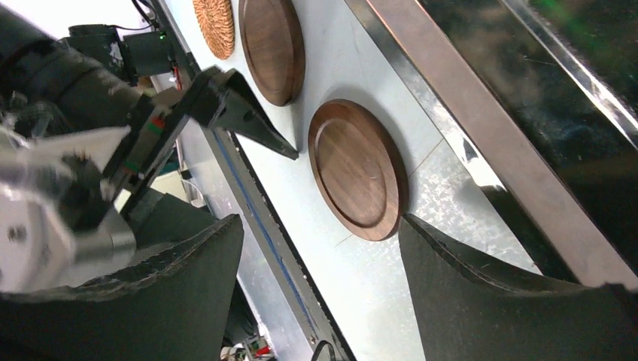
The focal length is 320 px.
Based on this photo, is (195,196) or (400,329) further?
(195,196)

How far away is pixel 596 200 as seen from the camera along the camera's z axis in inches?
3.77

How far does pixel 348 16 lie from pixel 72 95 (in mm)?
145

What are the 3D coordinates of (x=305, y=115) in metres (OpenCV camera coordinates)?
(-0.012, -0.048, 0.232)

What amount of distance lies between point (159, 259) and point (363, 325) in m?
0.228

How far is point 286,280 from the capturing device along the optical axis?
42.0 cm

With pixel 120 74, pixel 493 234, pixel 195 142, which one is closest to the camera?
pixel 493 234

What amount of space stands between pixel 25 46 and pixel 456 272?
216 mm

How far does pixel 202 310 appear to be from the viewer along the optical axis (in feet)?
0.323

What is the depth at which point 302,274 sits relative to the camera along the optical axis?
0.366 meters

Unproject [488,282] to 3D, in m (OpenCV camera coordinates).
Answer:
(0.038, 0.023, 0.073)

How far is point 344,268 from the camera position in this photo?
269 millimetres

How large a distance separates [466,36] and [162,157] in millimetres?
163

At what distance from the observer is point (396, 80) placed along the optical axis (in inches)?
5.81

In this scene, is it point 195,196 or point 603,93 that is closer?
point 603,93

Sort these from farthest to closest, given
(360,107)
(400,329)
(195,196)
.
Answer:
(195,196)
(400,329)
(360,107)

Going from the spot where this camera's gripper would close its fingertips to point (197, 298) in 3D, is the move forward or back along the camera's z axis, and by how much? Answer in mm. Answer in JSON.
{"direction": "back", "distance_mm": 55}

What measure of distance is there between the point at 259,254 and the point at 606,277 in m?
0.454

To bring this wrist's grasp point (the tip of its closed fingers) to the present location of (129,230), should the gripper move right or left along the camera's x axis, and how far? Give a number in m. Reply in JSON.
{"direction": "left", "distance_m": 0.072}

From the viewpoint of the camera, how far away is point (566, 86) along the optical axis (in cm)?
9.3

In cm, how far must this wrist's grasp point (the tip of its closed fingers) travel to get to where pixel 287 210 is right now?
19.3

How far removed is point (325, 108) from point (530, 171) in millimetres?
118

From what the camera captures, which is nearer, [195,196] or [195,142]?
[195,142]

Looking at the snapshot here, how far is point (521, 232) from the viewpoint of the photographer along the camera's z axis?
0.108 meters

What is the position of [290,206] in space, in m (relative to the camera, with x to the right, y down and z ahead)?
(-0.032, 0.025, 0.328)

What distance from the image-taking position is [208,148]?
22.26 inches

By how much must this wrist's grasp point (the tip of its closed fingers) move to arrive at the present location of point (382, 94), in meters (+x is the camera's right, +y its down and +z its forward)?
(0.030, -0.060, 0.009)
